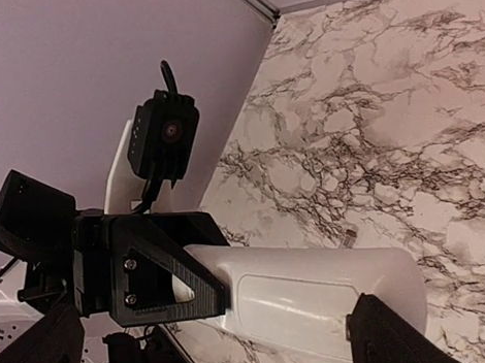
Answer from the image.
Relative to the jaws, the side-to-side position of the remote @ (322, 295) is 4 centimetres right.
